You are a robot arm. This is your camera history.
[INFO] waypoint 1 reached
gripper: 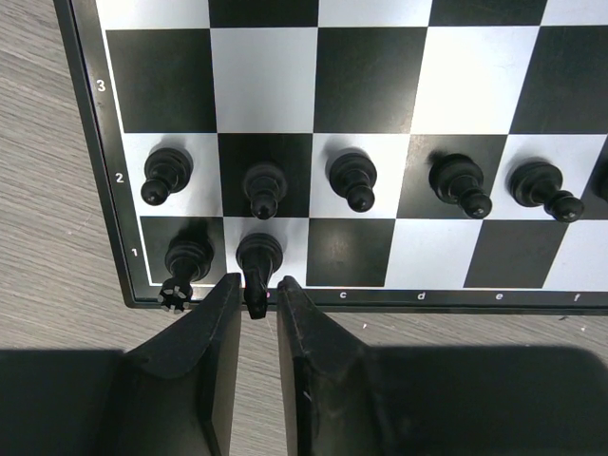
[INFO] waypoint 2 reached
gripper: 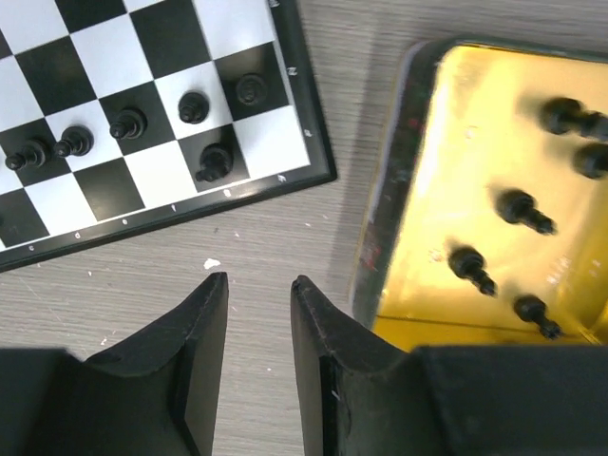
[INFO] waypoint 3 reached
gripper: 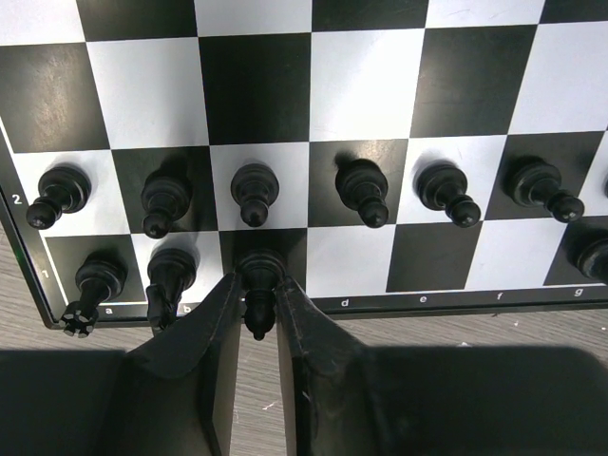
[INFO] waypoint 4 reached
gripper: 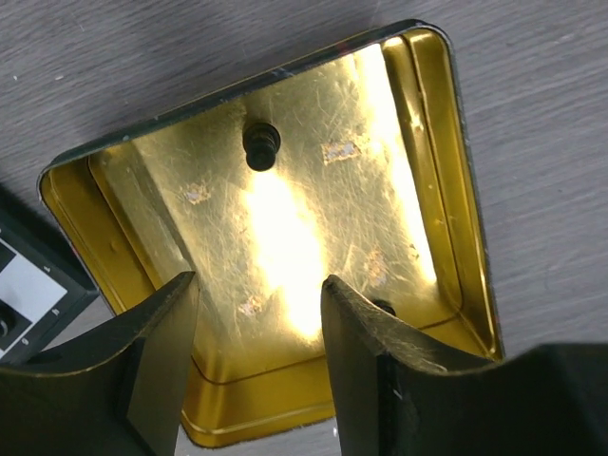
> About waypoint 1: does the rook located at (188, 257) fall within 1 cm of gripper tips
no
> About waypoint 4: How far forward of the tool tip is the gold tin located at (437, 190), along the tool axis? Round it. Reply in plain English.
The remaining forward travel before the fingers are even with the gold tin located at (437, 190) is 7 cm.
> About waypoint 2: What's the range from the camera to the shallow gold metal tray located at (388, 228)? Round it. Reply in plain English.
The shallow gold metal tray located at (388, 228) sits 21 cm from the camera.
